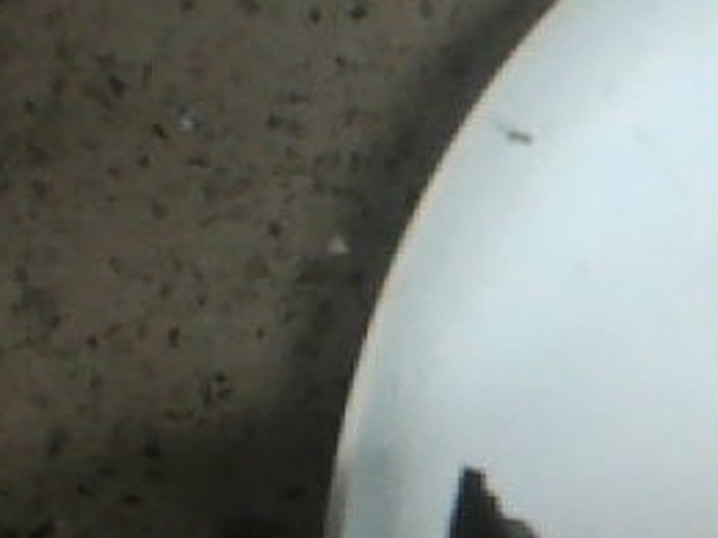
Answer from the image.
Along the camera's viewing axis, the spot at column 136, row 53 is 6 in out.
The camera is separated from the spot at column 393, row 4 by 6 in.
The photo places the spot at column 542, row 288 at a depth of 6 in.
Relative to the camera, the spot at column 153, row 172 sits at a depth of 6 in.
